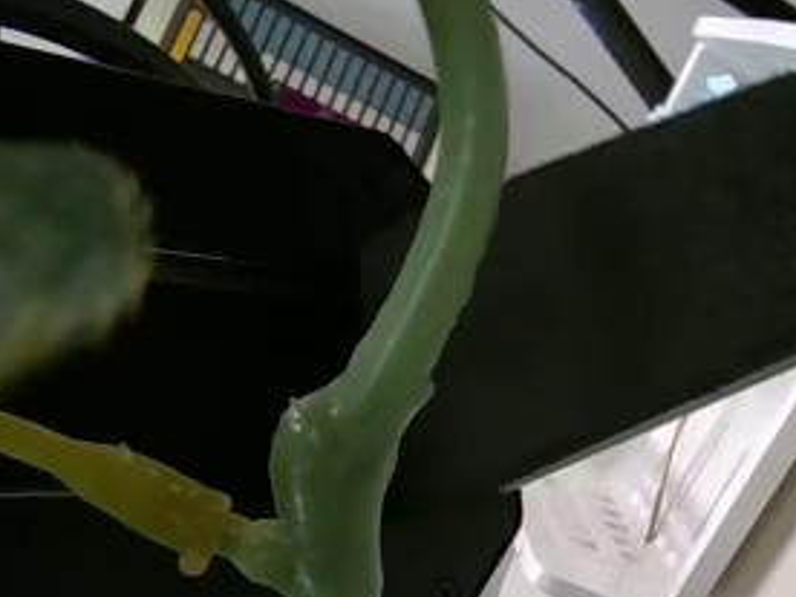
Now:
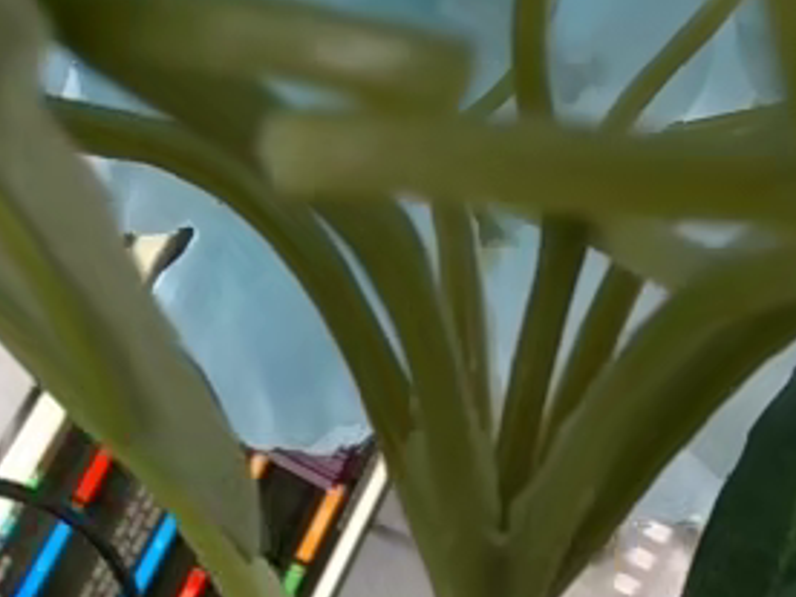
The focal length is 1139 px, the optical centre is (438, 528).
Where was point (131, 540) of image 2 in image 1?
hidden
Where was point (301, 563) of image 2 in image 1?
hidden
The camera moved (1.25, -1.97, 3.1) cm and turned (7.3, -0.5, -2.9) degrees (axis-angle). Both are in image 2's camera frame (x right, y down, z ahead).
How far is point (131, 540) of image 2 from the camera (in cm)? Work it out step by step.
In image 1: hidden, so can't triangulate
Depth by eye ≈ 199.2 cm
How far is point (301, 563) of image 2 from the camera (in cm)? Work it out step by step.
In image 1: hidden, so can't triangulate
Depth by eye ≈ 208.2 cm
